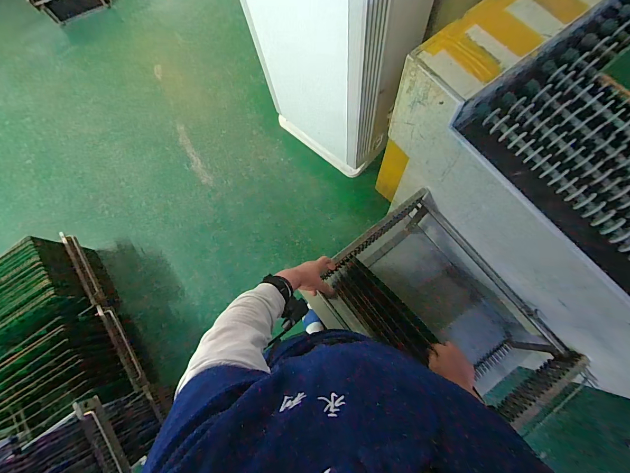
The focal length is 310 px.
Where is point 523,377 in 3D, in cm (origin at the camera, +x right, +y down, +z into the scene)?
(49.4, 33.4, 73.5)

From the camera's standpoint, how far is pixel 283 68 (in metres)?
1.41

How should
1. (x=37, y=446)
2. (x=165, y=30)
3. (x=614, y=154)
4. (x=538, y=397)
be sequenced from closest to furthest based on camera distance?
(x=614, y=154)
(x=538, y=397)
(x=37, y=446)
(x=165, y=30)

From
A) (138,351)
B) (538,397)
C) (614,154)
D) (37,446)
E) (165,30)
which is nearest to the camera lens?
(614,154)

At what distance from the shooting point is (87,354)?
1.31 metres

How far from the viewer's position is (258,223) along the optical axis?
170.1 cm

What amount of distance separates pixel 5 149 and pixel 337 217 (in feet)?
7.24

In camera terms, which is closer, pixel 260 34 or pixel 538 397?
pixel 538 397

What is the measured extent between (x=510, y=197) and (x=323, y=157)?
129.3 centimetres

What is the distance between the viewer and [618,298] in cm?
51.8

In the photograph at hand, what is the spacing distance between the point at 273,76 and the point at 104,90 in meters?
1.40

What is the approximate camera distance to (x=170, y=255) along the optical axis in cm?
168.0

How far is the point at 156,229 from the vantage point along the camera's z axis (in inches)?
68.25

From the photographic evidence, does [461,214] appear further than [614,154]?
Yes

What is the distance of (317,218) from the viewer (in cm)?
169.8

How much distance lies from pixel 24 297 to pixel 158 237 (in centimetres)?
60.1

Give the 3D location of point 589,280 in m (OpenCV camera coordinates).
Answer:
(0.481, 0.076, 0.543)

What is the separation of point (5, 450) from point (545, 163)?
4.734 feet

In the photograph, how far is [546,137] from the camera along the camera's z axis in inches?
23.98

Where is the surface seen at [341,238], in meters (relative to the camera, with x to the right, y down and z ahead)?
(0.140, 0.010, 1.626)

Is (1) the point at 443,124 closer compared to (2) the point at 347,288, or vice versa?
(1) the point at 443,124

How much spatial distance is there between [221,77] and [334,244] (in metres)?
1.41

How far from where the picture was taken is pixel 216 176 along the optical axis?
1.79 metres
